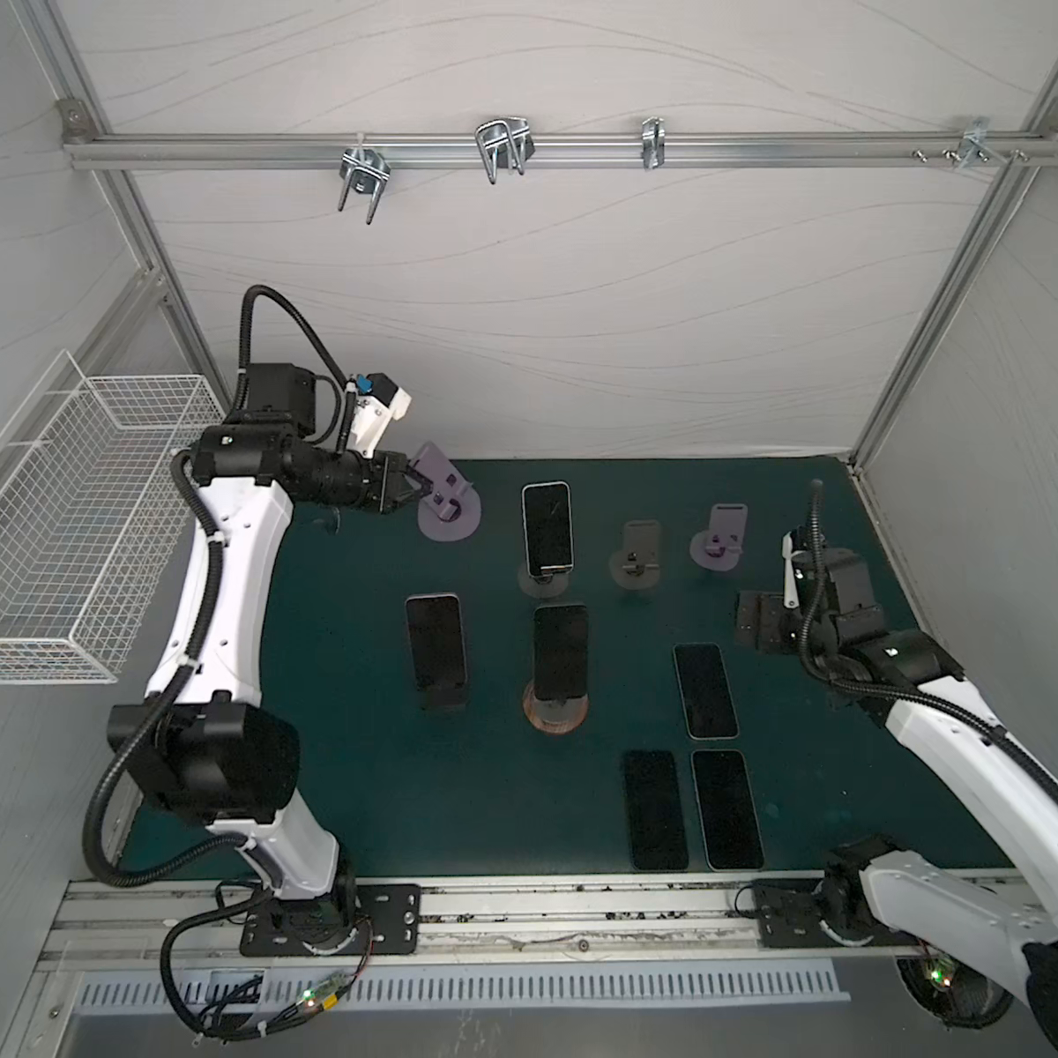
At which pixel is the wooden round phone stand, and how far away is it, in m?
(564, 718), 0.908 m
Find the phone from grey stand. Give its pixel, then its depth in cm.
(724, 791), 84.2 cm
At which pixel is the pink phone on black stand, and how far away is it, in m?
(433, 619), 0.831 m
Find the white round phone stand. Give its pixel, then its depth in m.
(547, 584), 1.065 m
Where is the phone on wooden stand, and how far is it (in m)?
(561, 629), 0.825 m
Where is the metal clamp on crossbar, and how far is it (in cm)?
(366, 169), 82.1 cm
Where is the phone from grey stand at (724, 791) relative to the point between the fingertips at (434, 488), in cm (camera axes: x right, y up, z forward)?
36.7, -39.1, 7.9
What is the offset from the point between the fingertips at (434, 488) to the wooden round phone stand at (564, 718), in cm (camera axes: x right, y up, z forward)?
16.2, -31.7, 14.5
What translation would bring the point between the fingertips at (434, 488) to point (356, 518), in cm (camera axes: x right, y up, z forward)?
-7.0, -3.5, -7.9
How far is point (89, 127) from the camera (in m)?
0.79
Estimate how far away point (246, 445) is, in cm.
53.4
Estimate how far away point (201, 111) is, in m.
0.82
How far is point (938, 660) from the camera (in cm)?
55.4
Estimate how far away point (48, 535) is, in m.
0.71
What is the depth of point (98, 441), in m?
0.80
